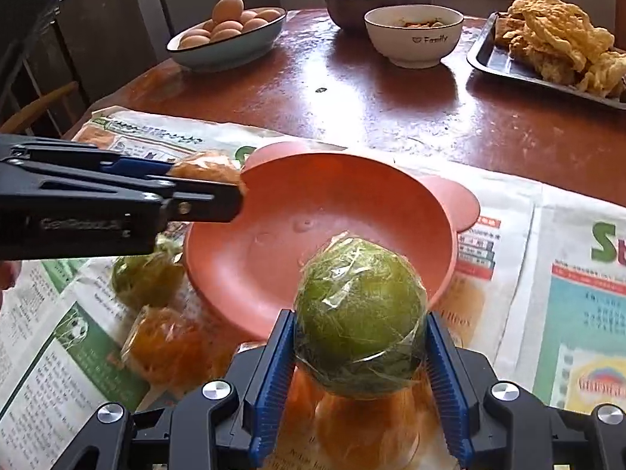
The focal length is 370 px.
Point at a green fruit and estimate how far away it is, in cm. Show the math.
Location: (362, 299)
Edge pixels: (296, 312), (424, 321)
Size in pixels = sqrt((424 - 296)**2 + (321 - 312)**2) = 128 px
Real size ~ 3.8 cm
Distance from the camera = focal length * real size / size in pixels = 370 * 3.8 / 128 = 11.0 cm
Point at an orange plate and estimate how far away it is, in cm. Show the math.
Location: (246, 264)
Edge pixels: (186, 265), (446, 213)
Size in pixels = sqrt((446 - 186)**2 + (265 - 213)**2) = 265 px
Real size ~ 15.0 cm
Distance from the camera = focal length * real size / size in pixels = 370 * 15.0 / 265 = 20.9 cm
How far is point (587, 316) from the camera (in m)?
0.17
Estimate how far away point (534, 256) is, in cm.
20.2
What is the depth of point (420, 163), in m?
0.27
